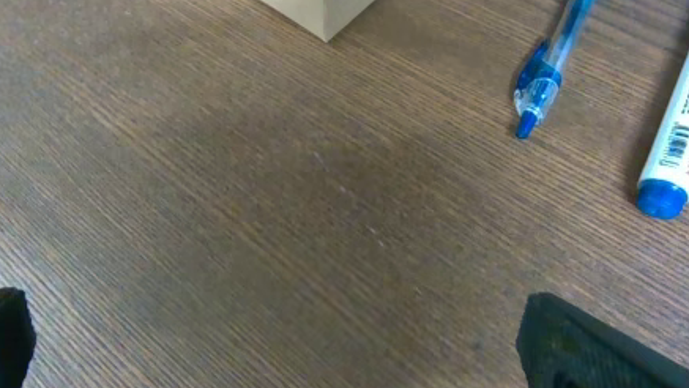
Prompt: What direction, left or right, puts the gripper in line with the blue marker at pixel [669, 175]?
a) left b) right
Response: b

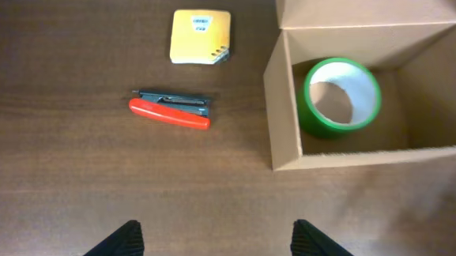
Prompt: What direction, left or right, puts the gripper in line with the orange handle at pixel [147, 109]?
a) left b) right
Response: a

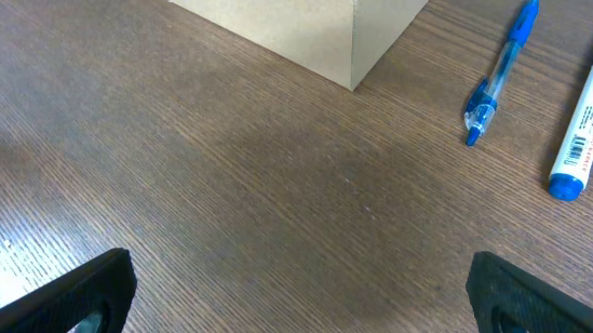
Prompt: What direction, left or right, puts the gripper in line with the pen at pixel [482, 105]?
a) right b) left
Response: a

